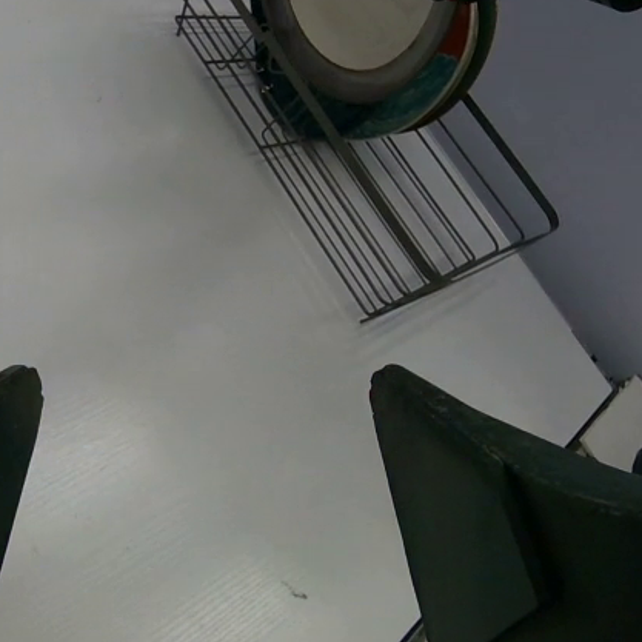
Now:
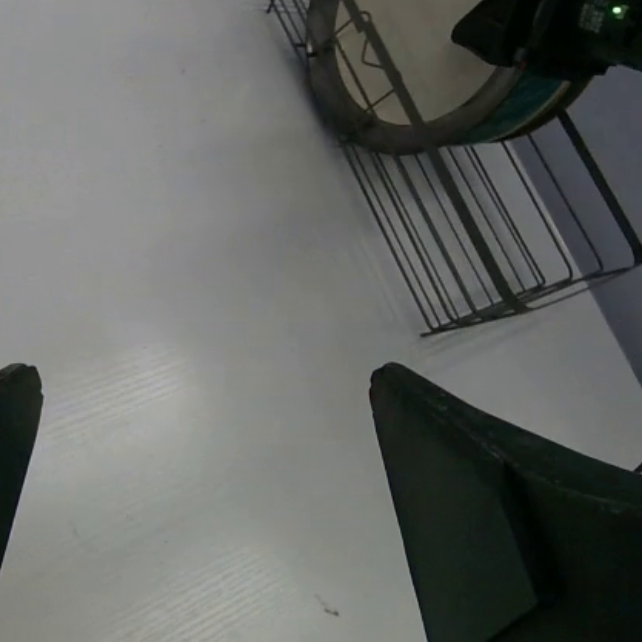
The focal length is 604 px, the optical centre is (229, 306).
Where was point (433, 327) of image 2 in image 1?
[369, 312]
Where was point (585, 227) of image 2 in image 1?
[508, 202]
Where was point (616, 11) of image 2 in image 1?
moved
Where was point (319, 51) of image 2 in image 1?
[230, 64]
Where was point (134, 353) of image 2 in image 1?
[76, 371]
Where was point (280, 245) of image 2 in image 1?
[211, 252]
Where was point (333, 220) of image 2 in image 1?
[260, 223]
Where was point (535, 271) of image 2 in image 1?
[463, 248]
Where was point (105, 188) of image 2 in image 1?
[31, 218]
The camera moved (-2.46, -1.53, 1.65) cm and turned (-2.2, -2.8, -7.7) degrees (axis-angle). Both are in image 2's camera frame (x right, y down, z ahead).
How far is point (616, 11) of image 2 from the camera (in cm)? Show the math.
In image 1: it moved, so can't triangulate
Estimated depth ~ 35.0 cm
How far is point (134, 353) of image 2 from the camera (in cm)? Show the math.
In image 1: (76, 371)
Lens distortion: small
Corrected for the turn = (76, 371) rotated by (2.2, 2.8, 7.7) degrees = (102, 328)
Disparity in x = 102 - 134 = -32 px
Pixels from centre = 102 - 229 = -127 px
Depth = (focal length * move right - pixels from centre * move ahead) / disparity = (604 * (-2.46) - (-127) * 1.65) / (-32) = (-1485.84 - (-209.55)) / (-32) = -1276.29 / (-32) = 39.9 cm
